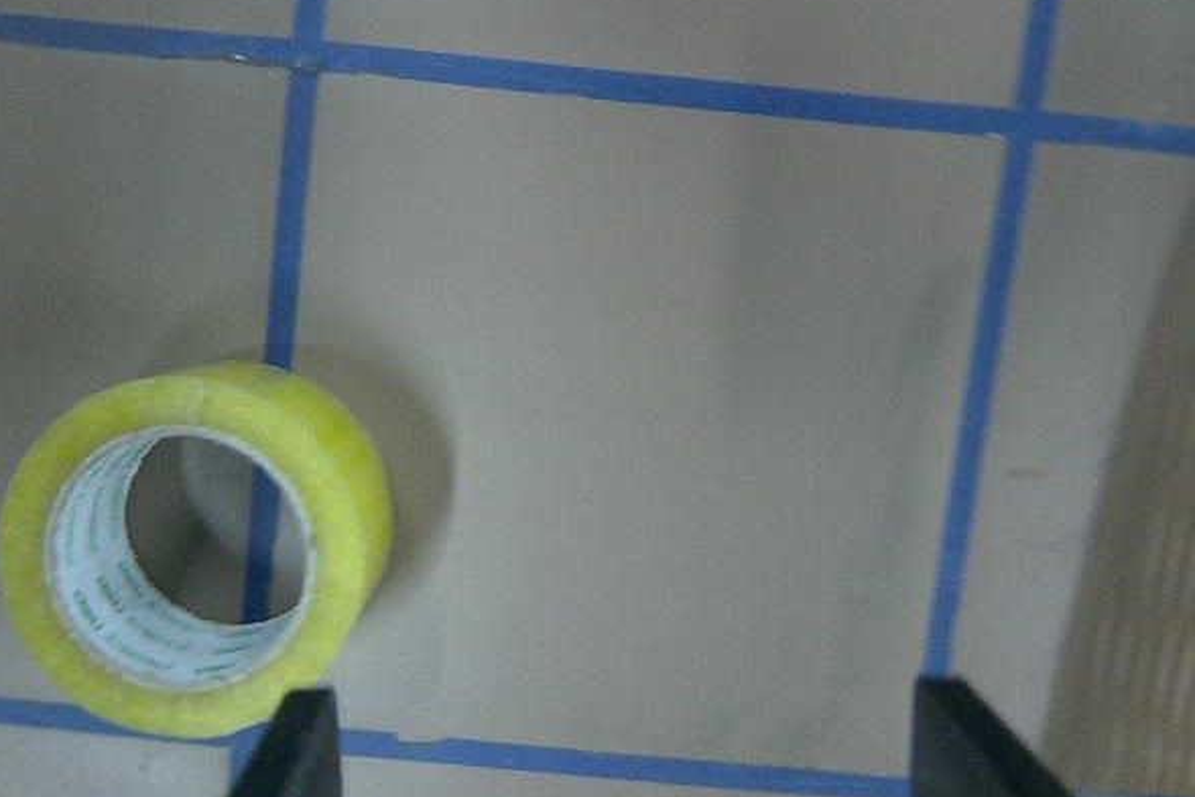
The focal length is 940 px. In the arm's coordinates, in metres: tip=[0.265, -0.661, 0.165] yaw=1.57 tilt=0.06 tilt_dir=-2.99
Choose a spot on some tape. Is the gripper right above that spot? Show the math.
Tape: pixel (149, 665)
Where the gripper would land: (590, 509)
Gap right in the picture ≈ -0.141 m
Gap up in the picture ≈ -0.040 m
Picture right, in the arm's axes = (cos(yaw), sin(yaw)) = (cos(1.57), sin(1.57)) = (0.001, 1.000)
Picture up, in the arm's axes = (-sin(yaw), cos(yaw)) = (-1.000, 0.001)
Move = gap right × picture right + gap up × picture up = -0.141 × (0.001, 1.000) + (-0.040) × (-1.000, 0.001) = (0.040, -0.141) m
New position = tip + move = (0.265, -0.661) + (0.040, -0.141) = (0.305, -0.802) m
Distance to move = √(0.040² + (-0.141)²) = 0.147 m
Lined up (within 0.02 m)? 0.147 ≥ 0.02, so no
